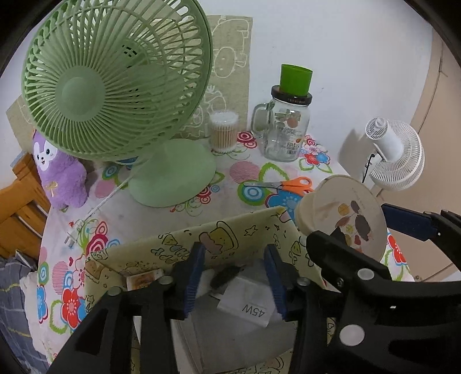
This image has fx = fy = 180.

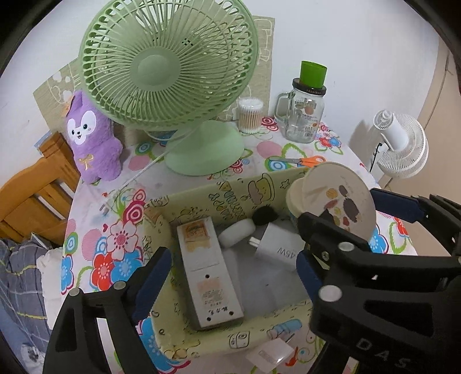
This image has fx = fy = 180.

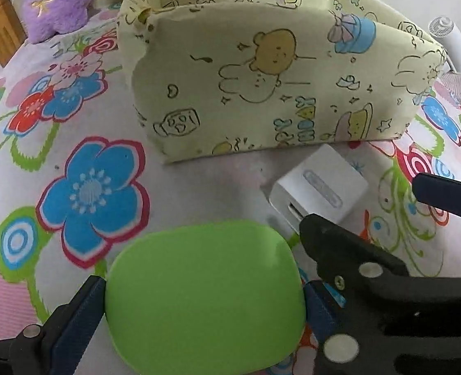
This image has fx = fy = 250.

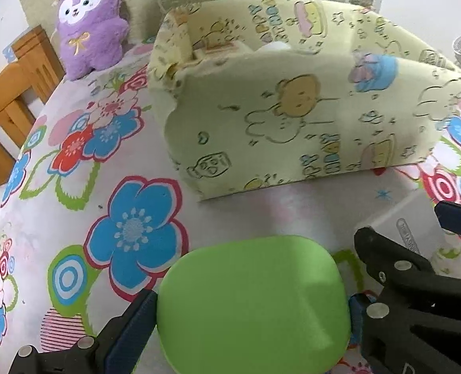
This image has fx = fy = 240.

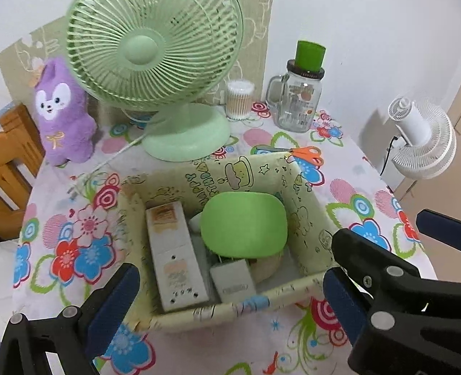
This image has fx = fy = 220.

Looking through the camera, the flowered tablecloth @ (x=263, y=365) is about 19 cm away.
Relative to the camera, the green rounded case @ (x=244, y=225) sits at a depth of 23 cm.
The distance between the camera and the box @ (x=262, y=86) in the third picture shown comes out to 11 cm.
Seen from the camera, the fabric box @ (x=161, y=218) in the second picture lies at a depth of 19 cm.
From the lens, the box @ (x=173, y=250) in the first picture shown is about 15 cm away.
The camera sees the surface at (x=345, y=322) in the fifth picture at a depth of 7 cm.
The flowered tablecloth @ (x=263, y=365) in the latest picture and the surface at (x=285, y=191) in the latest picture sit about 21 cm from each other.
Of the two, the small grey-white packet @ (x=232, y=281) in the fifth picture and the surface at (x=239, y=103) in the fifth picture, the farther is the surface at (x=239, y=103) in the fifth picture.
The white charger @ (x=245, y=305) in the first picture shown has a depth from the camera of 16 cm.
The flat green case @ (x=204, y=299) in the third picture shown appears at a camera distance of 10 cm.
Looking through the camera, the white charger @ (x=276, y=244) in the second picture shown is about 21 cm away.
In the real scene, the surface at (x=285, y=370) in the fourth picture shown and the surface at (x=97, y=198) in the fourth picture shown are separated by 18 cm, point to point.
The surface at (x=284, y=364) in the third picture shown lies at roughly 10 cm from the camera.
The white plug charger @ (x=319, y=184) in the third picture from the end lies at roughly 13 cm from the camera.
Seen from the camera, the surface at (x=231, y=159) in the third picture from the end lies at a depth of 16 cm.
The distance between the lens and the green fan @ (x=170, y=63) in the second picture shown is 12 cm.
